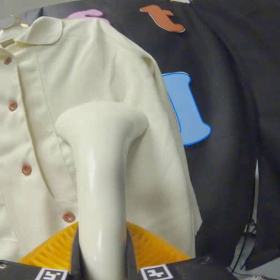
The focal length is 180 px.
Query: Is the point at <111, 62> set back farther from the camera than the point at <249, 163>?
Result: No
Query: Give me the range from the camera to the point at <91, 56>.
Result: 9.4 inches
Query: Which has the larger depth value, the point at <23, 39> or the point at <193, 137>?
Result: The point at <193, 137>
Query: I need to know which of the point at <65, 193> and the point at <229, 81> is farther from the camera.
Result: The point at <229, 81>
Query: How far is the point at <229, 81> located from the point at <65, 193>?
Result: 29.9 inches
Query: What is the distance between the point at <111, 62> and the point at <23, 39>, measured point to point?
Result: 6.5 inches
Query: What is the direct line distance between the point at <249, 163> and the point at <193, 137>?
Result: 12.6 inches
